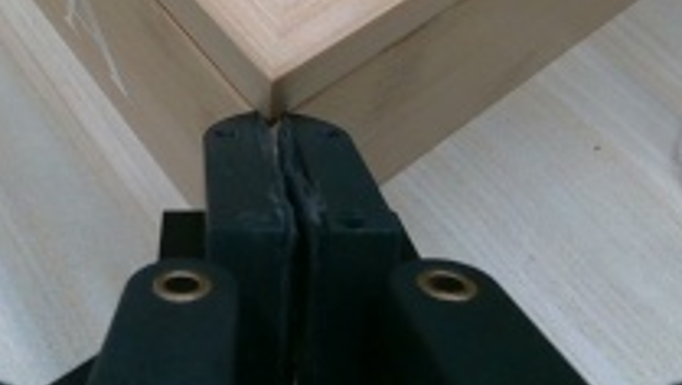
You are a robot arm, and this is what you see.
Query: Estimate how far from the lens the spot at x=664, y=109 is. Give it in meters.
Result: 0.210 meters from the camera.
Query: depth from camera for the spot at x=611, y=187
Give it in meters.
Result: Roughly 0.197 meters from the viewpoint.
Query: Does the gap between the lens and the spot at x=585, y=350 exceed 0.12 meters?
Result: Yes
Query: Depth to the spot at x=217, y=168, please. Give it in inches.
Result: About 3.1 inches.
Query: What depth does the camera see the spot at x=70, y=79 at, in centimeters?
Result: I'd say 18.6 centimeters.
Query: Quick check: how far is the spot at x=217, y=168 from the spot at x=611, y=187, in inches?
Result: Around 5.6 inches, point to point.
